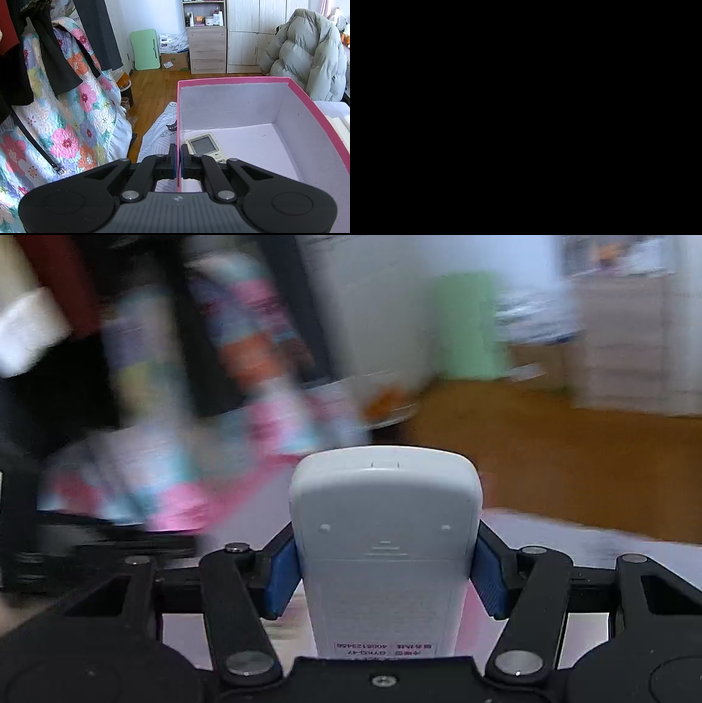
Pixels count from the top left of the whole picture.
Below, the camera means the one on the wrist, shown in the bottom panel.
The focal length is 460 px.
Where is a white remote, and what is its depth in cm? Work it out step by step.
Pixel: (384, 530)
Endpoints: (299, 553), (473, 551)
Size in the image = sqrt((473 - 299)^2 + (553 - 551)^2) = 174 px
True size: about 4.6 cm
Depth = focal length * true size / size in the image = 460 * 4.6 / 174 = 12.2 cm
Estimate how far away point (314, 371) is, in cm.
104.5
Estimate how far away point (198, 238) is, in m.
1.015
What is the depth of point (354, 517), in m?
0.113
